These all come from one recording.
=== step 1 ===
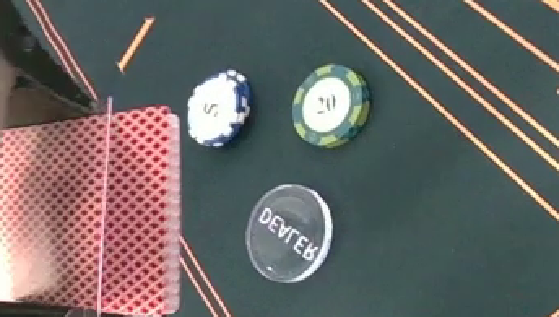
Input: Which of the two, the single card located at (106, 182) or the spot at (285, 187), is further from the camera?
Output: It's the spot at (285, 187).
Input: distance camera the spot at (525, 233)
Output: Maybe 29.9 cm.
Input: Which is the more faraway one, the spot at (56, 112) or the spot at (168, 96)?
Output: I think the spot at (168, 96).
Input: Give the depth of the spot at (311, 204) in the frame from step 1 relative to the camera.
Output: Around 36.2 cm.
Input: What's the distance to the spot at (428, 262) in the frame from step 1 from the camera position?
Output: Roughly 32.0 cm.
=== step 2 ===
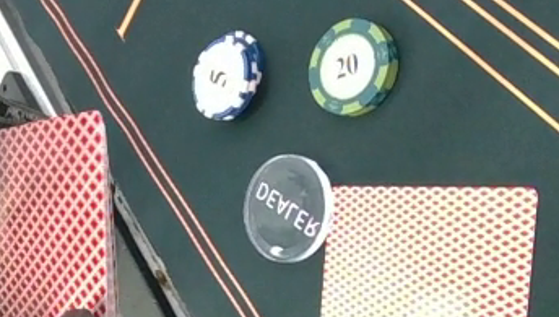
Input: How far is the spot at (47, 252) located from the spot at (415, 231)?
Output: About 16.6 cm.
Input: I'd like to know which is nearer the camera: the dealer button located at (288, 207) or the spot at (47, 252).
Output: The spot at (47, 252) sits closer.
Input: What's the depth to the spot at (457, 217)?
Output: Somewhere near 28.3 cm.
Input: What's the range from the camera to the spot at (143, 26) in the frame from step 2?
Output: Approximately 42.7 cm.
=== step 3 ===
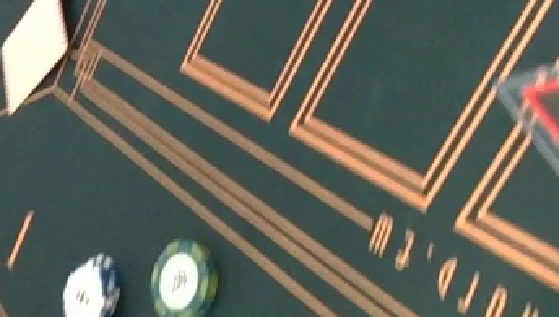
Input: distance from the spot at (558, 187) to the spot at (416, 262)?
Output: Estimated: 5.2 cm.
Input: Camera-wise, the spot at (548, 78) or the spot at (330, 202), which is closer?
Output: Pretty sure it's the spot at (548, 78).
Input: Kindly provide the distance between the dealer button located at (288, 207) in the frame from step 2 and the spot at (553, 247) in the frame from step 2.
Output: About 11.6 cm.
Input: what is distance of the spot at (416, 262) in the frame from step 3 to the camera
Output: It's roughly 26.9 cm from the lens.
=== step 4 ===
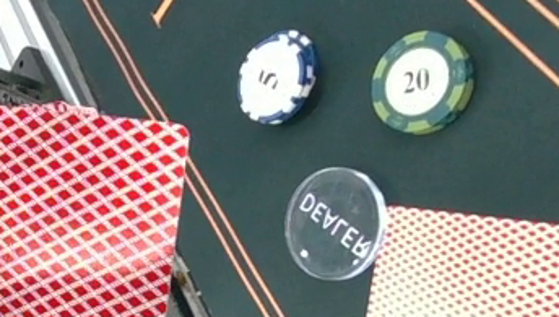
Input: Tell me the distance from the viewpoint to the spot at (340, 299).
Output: I'd say 31.8 cm.
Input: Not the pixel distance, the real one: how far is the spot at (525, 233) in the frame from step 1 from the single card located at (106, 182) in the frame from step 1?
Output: Straight line: 17.1 cm.
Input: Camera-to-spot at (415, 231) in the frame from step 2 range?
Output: 29.4 cm, roughly.
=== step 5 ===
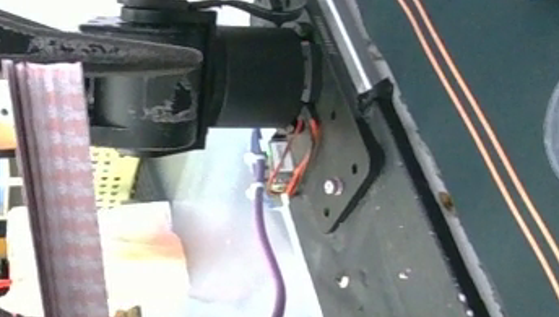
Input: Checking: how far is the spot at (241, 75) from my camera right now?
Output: About 42.4 cm.
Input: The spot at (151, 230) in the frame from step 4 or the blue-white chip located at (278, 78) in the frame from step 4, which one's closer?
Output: The spot at (151, 230) in the frame from step 4 is closer to the camera.
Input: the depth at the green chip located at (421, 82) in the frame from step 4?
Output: 30.1 cm.
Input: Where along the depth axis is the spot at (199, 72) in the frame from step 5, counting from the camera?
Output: Maybe 40.1 cm.
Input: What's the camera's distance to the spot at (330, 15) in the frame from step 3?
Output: It's about 32.7 cm away.
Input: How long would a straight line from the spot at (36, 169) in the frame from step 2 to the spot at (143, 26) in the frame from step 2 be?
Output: Estimated: 26.8 cm.
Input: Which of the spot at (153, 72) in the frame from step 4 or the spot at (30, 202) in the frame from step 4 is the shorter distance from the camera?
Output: The spot at (30, 202) in the frame from step 4, it seems.
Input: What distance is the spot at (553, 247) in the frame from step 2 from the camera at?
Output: Its depth is about 25.9 cm.
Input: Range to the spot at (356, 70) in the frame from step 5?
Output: 41.1 cm, roughly.
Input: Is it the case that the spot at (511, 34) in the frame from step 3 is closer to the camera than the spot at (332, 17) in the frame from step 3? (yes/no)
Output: Yes
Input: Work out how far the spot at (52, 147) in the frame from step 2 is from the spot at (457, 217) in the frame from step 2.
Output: The distance is about 16.8 cm.
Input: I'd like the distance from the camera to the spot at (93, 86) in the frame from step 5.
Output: Roughly 38.7 cm.
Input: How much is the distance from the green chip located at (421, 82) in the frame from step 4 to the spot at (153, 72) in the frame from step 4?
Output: My estimate is 18.0 cm.
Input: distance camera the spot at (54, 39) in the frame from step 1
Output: Close to 55.0 cm.
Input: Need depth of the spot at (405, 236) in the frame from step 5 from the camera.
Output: 37.2 cm from the camera.
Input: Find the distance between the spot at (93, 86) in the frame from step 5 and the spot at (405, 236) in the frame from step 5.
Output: Close to 18.5 cm.
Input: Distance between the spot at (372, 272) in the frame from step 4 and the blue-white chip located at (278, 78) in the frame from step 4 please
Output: It comes to 10.0 cm.
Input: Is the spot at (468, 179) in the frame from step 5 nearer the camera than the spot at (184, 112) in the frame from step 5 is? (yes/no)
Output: Yes
